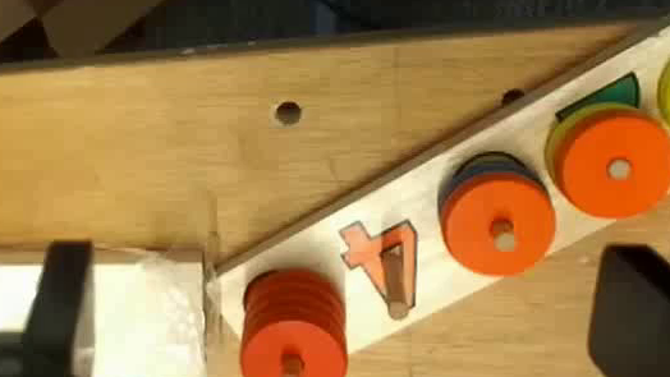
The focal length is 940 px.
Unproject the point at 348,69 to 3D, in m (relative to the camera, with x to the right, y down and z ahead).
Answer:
(0.004, -0.043, 0.344)

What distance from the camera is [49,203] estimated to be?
36.0 cm

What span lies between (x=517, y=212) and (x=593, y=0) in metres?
0.980

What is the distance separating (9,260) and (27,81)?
69 mm

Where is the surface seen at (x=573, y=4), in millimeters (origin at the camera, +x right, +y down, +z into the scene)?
(293, -233, 1239)

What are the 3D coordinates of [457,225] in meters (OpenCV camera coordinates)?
(0.040, 0.012, 0.327)

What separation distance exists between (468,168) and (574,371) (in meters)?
0.104

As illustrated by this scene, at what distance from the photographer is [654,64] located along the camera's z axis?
0.329m

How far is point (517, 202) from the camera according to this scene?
1.063 ft

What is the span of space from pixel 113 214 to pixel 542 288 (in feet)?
0.545

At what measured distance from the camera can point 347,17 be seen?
1.237 meters

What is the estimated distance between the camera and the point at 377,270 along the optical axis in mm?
357

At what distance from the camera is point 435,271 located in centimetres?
35.8

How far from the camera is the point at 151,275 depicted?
0.348m

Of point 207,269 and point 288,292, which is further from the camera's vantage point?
point 207,269

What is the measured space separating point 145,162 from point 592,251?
0.170m

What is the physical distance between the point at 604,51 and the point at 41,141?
0.205 meters

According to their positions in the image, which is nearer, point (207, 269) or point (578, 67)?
point (578, 67)

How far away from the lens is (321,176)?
14.08 inches

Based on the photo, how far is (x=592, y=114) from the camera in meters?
0.325

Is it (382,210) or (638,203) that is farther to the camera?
(382,210)
